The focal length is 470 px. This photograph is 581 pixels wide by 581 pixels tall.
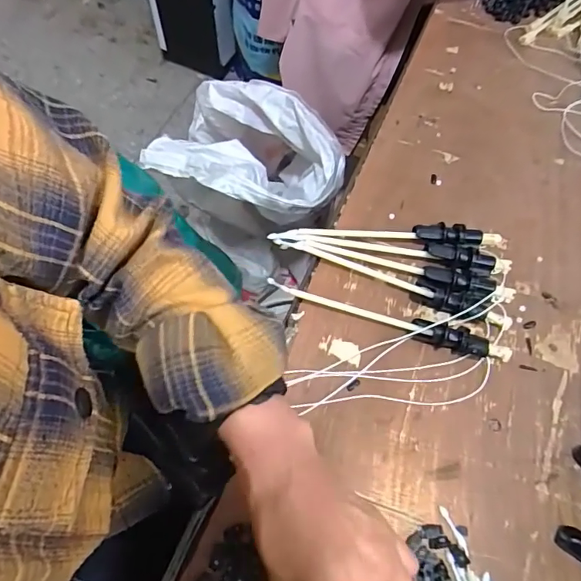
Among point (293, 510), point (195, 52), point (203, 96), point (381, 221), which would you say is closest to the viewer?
point (293, 510)

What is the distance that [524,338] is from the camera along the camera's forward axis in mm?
432

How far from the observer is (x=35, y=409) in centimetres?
19.9

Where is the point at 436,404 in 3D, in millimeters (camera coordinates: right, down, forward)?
(124, 96, 399)

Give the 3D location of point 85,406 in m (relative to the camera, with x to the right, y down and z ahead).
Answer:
(-0.103, 0.058, 0.236)

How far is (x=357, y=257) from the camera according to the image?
0.449 m

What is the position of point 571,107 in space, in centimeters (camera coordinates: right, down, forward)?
(34.7, -22.6, 58.1)

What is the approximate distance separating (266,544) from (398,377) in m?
0.202

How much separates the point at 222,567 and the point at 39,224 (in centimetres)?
26.0

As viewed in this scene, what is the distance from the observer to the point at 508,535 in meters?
0.355

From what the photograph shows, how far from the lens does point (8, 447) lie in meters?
0.186

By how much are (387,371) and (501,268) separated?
0.156 m

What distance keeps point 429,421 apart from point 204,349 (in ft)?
0.730

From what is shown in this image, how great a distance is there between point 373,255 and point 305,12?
0.569m

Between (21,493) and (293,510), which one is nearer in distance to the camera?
(21,493)

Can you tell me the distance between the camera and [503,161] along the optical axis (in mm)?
531

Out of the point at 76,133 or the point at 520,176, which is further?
the point at 520,176

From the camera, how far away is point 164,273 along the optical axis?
0.286 metres

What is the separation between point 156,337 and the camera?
276 millimetres

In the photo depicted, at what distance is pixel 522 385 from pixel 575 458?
0.068 meters

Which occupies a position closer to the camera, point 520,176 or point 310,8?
point 520,176

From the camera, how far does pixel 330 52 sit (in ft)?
2.752

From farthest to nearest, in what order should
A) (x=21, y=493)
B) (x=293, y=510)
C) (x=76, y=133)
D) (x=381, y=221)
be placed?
(x=381, y=221)
(x=76, y=133)
(x=293, y=510)
(x=21, y=493)
